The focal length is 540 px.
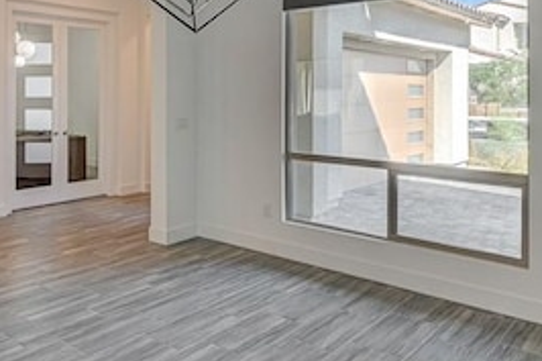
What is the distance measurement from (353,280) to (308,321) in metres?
0.89

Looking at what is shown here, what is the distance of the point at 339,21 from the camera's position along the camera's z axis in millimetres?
4437

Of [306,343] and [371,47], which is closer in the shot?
[306,343]

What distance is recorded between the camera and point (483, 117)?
156 inches

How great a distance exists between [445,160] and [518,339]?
114cm

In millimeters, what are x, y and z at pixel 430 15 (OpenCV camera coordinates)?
(1087, -1194, 4077)

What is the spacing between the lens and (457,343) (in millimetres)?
3520

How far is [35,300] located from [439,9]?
3400 mm

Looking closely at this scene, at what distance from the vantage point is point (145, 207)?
6.63 meters

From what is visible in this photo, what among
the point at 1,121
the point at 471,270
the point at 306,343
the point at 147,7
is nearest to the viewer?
the point at 306,343

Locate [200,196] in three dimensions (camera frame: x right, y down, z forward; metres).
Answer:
(-0.70, 0.14, 5.28)

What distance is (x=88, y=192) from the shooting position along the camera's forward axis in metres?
6.96

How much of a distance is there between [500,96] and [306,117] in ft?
4.66

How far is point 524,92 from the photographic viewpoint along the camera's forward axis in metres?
3.79

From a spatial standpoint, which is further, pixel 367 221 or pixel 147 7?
pixel 147 7

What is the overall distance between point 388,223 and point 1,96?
13.5 ft

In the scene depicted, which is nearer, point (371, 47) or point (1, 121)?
point (371, 47)

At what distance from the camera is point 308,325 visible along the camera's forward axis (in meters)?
3.56

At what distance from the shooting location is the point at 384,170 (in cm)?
436

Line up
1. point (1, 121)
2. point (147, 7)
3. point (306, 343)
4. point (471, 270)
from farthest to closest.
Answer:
point (147, 7), point (1, 121), point (471, 270), point (306, 343)

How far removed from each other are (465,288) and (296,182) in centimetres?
141

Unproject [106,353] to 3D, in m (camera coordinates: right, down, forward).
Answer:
(-0.89, 0.91, 2.95)

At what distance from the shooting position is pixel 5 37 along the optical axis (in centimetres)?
542
